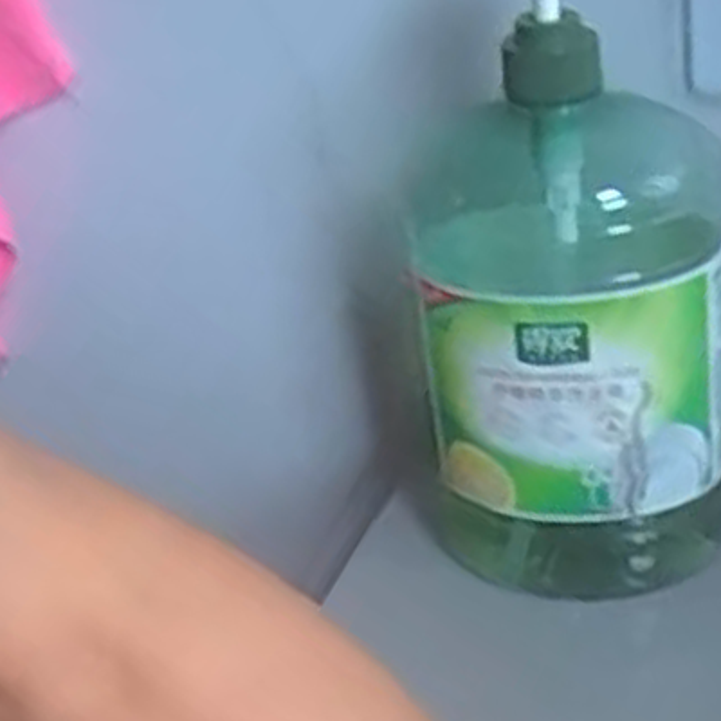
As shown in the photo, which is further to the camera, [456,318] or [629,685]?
[629,685]

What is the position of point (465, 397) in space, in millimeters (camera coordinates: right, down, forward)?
(42, 15, 523)

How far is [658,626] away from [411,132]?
0.244 metres

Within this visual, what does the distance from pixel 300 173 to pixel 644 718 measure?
28.9cm

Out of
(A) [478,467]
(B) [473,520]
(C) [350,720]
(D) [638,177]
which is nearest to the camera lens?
(C) [350,720]

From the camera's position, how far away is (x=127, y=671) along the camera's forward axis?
335 mm

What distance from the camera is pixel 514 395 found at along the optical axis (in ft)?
1.659

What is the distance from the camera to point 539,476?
52.0 centimetres

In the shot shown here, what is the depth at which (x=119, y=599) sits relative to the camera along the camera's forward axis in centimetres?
33.9

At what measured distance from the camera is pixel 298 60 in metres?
0.597

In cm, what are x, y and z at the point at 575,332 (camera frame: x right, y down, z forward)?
(7.9, -1.0, 48.4)

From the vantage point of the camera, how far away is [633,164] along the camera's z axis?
1.589ft

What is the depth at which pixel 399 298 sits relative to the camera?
24.03 inches

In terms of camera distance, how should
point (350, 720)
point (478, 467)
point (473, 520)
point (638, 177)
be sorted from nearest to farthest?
point (350, 720) < point (638, 177) < point (478, 467) < point (473, 520)

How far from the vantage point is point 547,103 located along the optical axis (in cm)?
47.1

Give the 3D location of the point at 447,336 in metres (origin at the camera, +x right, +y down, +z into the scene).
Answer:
(0.034, -0.009, 0.513)

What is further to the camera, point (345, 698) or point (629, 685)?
point (629, 685)

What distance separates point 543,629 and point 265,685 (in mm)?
286

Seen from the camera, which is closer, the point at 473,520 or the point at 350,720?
the point at 350,720

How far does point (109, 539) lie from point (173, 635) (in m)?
0.030

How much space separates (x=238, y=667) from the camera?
33.4 centimetres

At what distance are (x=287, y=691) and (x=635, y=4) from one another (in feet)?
1.081

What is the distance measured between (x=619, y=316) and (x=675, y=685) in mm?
194
